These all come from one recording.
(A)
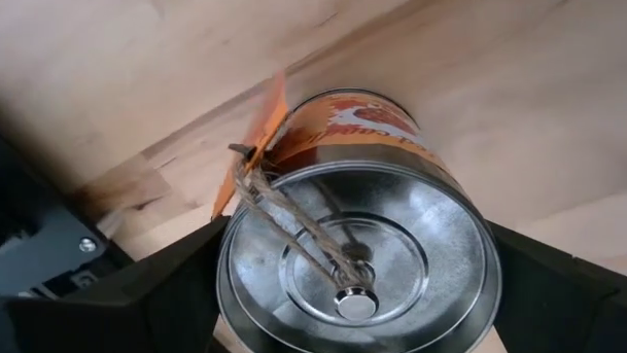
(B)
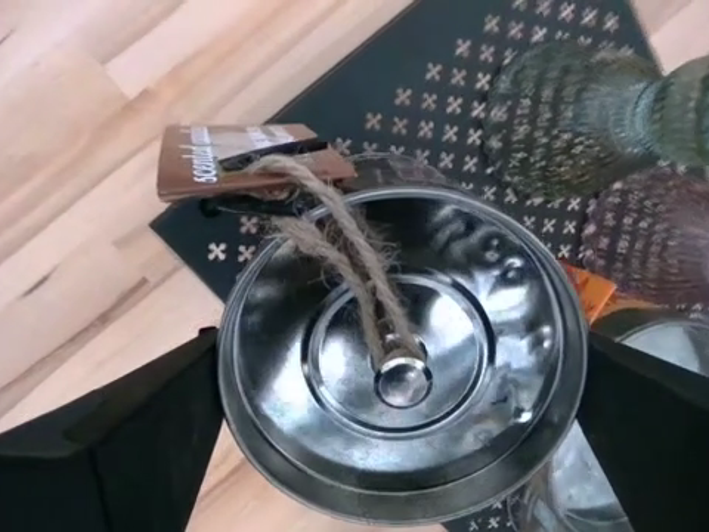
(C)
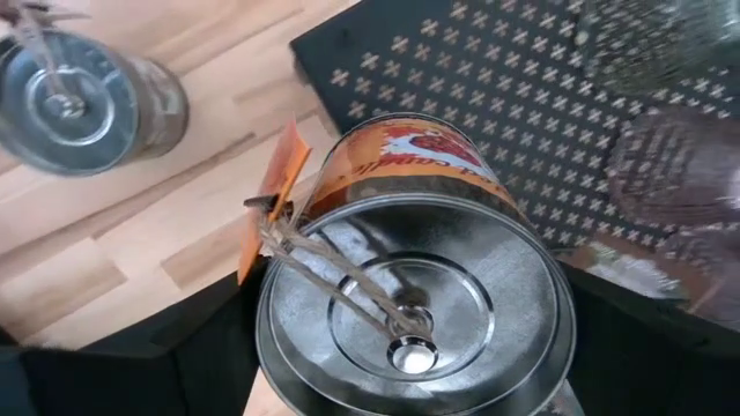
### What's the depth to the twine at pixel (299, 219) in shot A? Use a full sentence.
From the lens, the twine at pixel (299, 219) in shot A is about 8.1 cm away.

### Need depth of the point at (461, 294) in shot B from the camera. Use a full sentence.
The point at (461, 294) in shot B sits 9.8 cm from the camera.

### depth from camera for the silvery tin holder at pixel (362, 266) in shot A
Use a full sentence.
The camera is separated from the silvery tin holder at pixel (362, 266) in shot A by 8.6 cm.

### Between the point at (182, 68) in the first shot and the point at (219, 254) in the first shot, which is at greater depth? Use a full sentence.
Checking the point at (182, 68) in the first shot against the point at (219, 254) in the first shot, the farther from the camera turns out to be the point at (182, 68) in the first shot.

